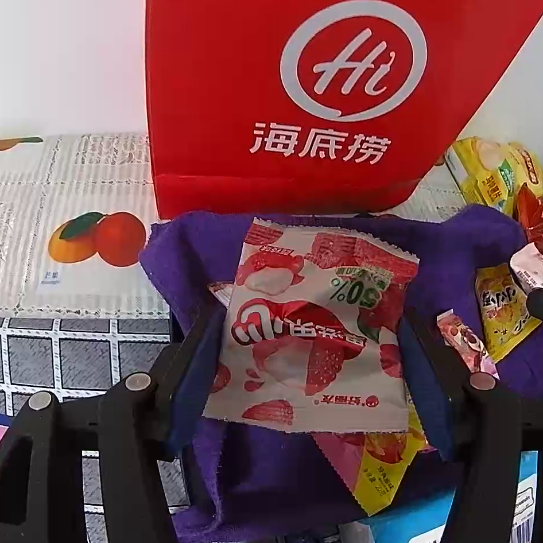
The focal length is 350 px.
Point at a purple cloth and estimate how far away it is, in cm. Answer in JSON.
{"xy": [268, 483], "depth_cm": 17.4}
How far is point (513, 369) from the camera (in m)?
0.27
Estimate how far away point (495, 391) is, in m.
0.07
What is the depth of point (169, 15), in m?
0.13
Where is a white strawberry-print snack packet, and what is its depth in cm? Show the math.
Position in the image: (310, 356)
Opposite edges: (225, 322), (396, 333)
Span in pixels = √((396 − 225)² + (333 − 322)²) = 171 px
Real span ≈ 5.4 cm
Depth = focal length × real span ÷ span in pixels = 350 × 5.4 ÷ 171 = 11.1 cm
